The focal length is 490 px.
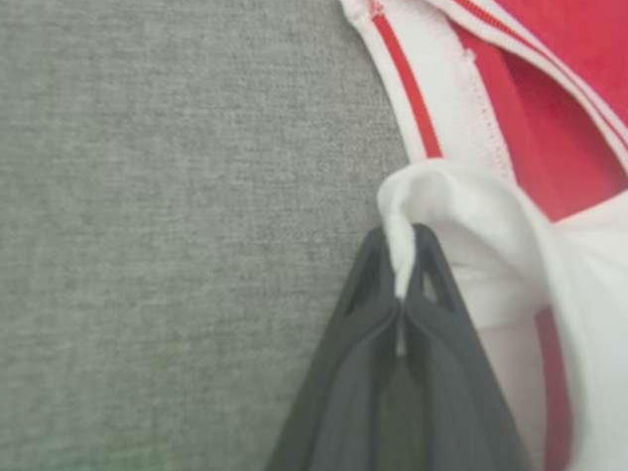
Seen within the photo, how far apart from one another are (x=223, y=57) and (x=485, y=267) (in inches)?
3.19

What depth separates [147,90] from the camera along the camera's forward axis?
118mm

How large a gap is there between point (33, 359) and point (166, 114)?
55 mm

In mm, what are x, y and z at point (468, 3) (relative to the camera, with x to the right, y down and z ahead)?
(40, -61, 119)

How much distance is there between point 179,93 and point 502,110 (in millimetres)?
78

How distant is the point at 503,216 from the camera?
0.095 meters

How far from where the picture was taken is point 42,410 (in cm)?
9.2

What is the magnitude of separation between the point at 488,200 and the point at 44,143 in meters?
0.093

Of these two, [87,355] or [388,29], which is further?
[388,29]

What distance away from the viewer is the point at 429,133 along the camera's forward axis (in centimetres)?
11.6

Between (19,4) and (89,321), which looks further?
(19,4)

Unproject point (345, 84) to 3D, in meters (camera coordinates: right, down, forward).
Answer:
(0.008, -0.038, 0.122)

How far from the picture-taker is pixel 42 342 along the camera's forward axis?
9.6cm

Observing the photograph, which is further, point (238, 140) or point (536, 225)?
point (238, 140)

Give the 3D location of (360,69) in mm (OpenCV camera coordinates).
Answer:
(12, -43, 125)

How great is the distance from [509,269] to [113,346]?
0.076 metres

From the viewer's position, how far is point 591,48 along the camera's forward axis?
5.14 inches

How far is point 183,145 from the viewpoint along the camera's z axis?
113 mm

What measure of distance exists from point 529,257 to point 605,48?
3.44 inches

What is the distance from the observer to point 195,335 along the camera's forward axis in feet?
0.318

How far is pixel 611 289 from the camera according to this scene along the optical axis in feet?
0.306
